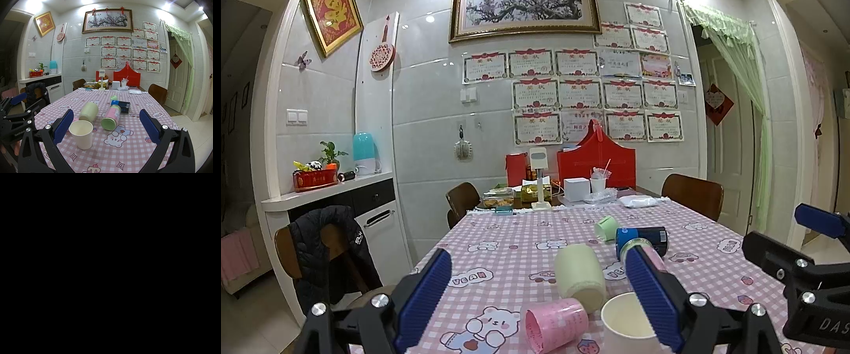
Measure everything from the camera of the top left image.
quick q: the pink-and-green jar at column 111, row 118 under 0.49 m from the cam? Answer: yes
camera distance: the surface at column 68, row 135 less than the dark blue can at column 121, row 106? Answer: yes
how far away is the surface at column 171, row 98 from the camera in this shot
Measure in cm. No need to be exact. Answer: 180 cm
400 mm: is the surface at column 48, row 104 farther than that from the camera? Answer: yes
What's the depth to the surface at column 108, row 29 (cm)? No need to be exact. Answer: 122 cm
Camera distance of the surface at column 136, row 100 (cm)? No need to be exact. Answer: 66 cm
